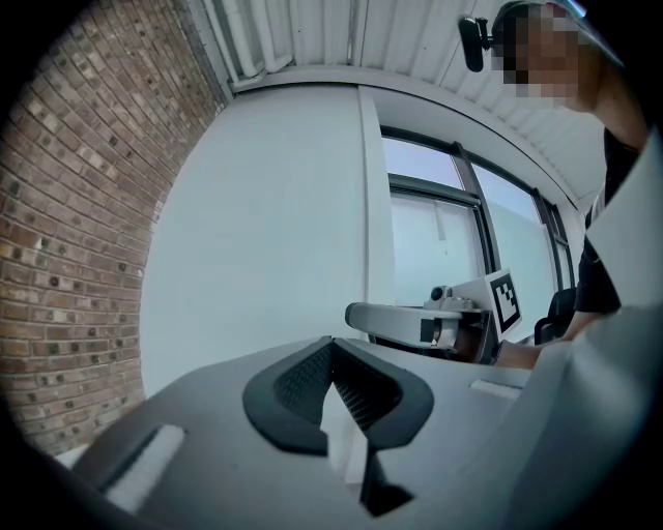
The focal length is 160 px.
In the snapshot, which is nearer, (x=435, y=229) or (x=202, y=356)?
(x=202, y=356)

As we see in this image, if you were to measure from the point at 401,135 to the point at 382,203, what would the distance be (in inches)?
46.28

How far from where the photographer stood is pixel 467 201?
0.910 meters

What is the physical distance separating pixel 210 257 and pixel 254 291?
9.31 inches

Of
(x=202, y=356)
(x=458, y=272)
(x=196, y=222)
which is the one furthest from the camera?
(x=458, y=272)

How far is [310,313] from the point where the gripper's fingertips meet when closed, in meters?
0.397

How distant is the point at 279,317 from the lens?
478 mm

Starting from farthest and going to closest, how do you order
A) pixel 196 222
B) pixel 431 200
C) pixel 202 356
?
pixel 431 200, pixel 196 222, pixel 202 356

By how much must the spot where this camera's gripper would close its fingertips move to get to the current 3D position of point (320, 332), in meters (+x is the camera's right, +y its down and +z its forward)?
(-0.040, 0.173, 0.360)

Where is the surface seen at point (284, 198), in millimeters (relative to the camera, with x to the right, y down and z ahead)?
(-183, -253, 577)

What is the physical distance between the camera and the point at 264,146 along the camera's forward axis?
650 mm

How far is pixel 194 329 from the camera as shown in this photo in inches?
17.74

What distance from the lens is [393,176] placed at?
919 mm

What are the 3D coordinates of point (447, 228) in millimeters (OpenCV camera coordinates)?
(801, -233, 917)

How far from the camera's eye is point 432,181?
0.937 m

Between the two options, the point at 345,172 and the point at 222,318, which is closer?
the point at 222,318

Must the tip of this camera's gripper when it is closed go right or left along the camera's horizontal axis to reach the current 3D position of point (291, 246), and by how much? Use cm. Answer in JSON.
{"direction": "left", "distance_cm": 14.5}

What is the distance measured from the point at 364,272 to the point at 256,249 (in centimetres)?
38.8

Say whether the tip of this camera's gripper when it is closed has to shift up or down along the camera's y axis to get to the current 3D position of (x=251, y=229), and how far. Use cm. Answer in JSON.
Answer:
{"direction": "up", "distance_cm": 17.7}

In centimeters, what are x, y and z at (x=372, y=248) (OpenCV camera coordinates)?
(14.2, -4.5, 52.1)

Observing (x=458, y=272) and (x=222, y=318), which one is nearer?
(x=222, y=318)

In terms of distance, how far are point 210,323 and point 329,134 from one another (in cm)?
101.4

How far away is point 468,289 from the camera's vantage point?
13.4 centimetres

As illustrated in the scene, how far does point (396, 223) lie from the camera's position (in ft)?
2.975

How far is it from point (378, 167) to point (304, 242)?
474mm

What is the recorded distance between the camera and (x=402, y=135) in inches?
44.11

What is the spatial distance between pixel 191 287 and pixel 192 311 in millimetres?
93
